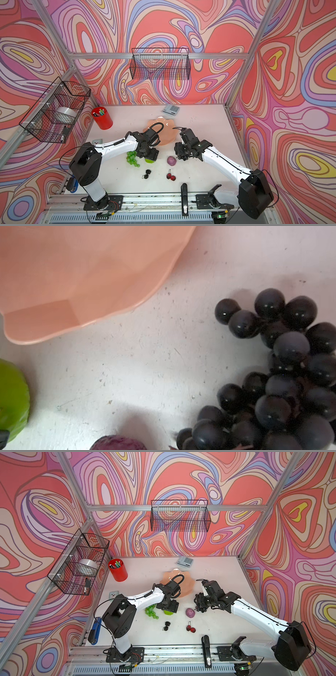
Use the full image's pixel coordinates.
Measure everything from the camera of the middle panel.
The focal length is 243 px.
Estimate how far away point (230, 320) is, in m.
0.163
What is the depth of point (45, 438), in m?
0.239
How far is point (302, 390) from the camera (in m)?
0.139
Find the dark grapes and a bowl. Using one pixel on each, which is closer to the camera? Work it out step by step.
Dark grapes: pixel (283, 404), depth ≈ 12.7 cm
Bowl: pixel (66, 228), depth ≈ 23.5 cm
Depths: 12.7 < 23.5
Closer: dark grapes
